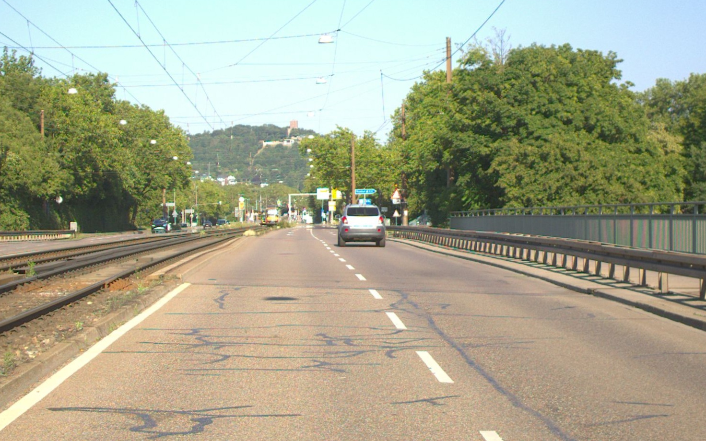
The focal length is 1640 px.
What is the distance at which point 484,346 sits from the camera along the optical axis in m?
17.9

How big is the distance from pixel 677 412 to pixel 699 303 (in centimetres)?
1054

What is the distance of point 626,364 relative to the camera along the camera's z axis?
15920 millimetres

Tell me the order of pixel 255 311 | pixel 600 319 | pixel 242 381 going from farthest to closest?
pixel 255 311 > pixel 600 319 > pixel 242 381

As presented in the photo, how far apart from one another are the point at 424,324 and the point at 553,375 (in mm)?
5826

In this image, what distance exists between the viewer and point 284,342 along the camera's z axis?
18.2 meters

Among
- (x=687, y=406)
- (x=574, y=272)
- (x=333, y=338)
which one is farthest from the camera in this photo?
(x=574, y=272)

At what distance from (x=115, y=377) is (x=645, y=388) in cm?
461

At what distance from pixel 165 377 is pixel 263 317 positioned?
7440 millimetres

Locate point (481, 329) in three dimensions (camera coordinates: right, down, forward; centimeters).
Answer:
(158, 132, 2013)

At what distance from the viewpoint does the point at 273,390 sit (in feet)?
45.3

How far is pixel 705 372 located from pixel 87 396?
18.9ft

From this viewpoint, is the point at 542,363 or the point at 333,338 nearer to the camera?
the point at 542,363

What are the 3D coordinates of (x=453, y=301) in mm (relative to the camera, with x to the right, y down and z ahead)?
(1532, 1227, 25037)

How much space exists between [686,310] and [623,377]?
713 centimetres

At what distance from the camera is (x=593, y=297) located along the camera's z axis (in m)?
25.6

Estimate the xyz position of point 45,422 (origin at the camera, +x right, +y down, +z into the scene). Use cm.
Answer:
(-218, 142, 1157)

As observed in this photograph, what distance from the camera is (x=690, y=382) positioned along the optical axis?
1435 cm

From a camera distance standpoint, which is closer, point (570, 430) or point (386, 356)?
point (570, 430)

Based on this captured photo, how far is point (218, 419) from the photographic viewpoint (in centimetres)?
1195

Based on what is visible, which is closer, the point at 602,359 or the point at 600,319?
the point at 602,359

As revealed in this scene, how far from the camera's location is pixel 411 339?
1869 centimetres

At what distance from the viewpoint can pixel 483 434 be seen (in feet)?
36.7
